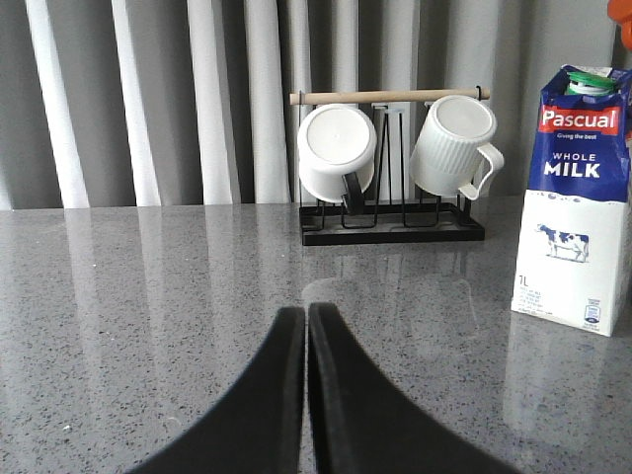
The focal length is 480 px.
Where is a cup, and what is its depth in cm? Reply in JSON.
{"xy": [452, 145], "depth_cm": 54.0}
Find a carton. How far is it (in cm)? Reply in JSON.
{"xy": [574, 262], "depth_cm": 38.9}
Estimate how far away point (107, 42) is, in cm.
75.1
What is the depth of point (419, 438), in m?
0.064
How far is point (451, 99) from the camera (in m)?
0.565
